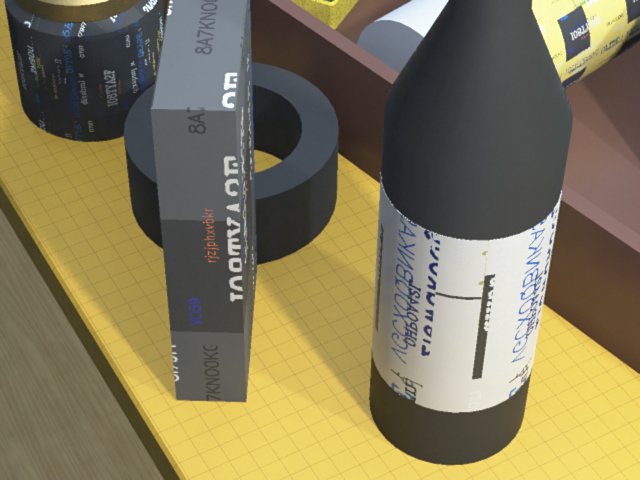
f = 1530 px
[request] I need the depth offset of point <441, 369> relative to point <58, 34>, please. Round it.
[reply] -6 in
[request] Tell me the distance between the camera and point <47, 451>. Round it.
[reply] 66 in
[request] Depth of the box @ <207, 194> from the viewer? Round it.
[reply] 26 in
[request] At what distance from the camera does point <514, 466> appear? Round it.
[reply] 28 in
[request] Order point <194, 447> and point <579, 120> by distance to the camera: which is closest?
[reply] point <194, 447>
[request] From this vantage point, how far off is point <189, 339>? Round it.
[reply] 28 in
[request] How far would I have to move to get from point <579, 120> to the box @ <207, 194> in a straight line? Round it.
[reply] 13 in
